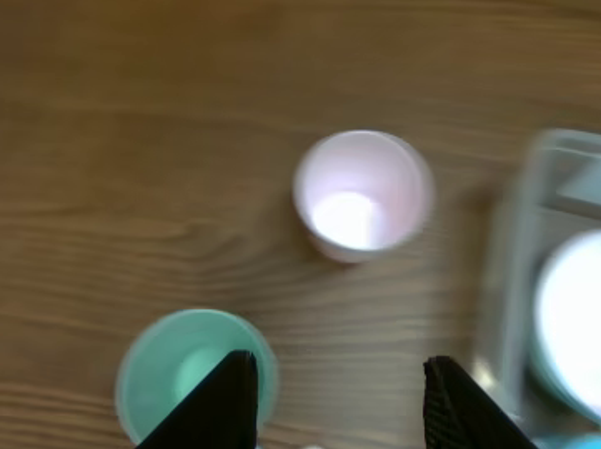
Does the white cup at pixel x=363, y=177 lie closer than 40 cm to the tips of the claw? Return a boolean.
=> True
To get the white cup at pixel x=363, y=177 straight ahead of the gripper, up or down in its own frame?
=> Down
